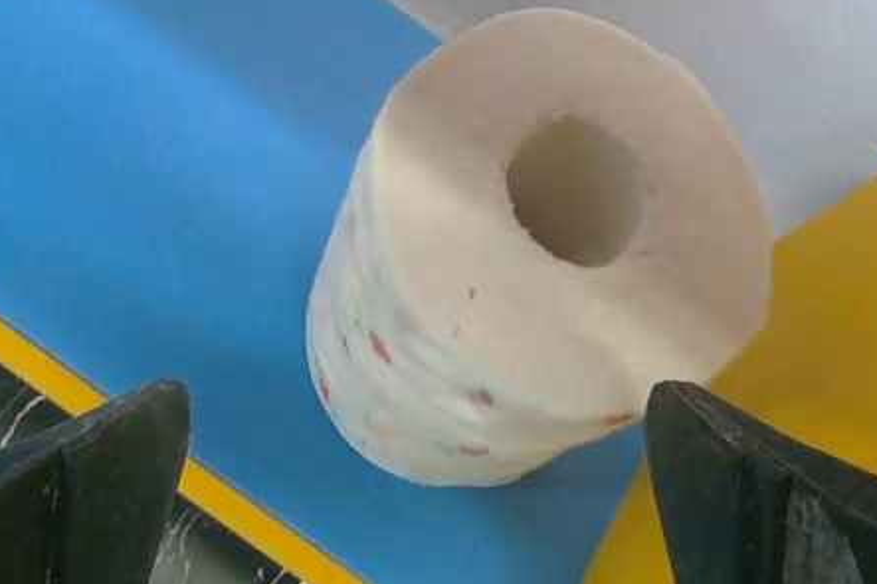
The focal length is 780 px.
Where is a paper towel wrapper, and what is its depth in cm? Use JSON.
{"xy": [529, 280], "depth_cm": 17.3}
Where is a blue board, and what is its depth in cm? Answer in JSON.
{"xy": [107, 86], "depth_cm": 28.5}
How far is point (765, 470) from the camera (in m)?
0.096
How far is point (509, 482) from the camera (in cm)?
26.9
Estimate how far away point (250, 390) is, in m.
0.262
